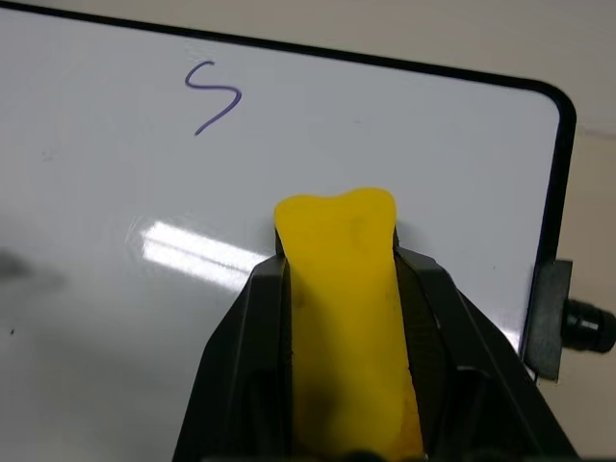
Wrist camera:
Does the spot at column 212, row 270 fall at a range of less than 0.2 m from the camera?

Yes.

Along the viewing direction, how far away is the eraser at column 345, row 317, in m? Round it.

0.09 m.

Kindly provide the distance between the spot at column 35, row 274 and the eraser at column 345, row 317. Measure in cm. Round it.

10 cm.

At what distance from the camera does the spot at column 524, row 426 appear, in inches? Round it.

2 in.

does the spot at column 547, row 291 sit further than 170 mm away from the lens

No.

